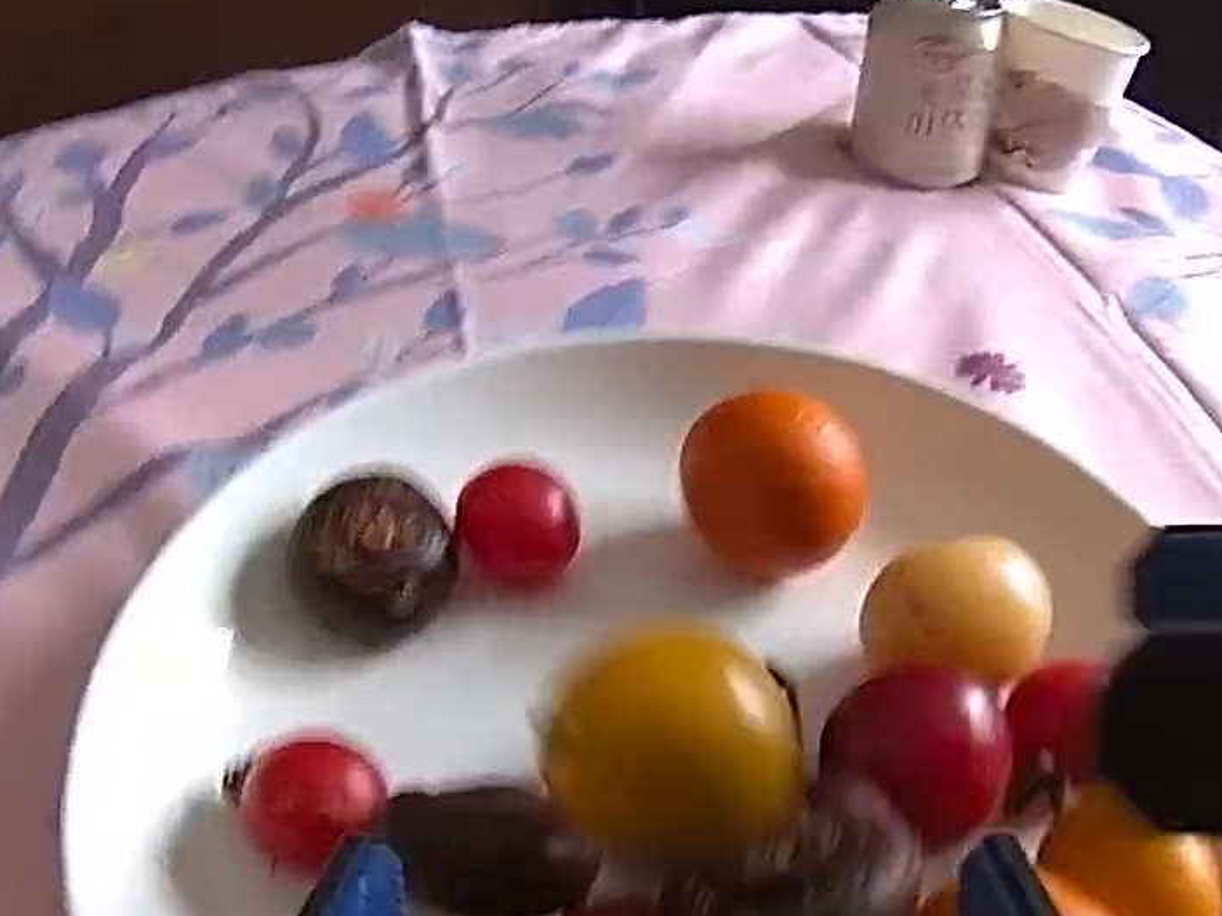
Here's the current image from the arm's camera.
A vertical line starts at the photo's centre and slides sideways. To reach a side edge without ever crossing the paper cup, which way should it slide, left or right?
left

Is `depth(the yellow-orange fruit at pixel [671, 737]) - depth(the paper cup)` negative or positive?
negative

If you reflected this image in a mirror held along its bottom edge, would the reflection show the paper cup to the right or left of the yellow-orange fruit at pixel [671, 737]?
right

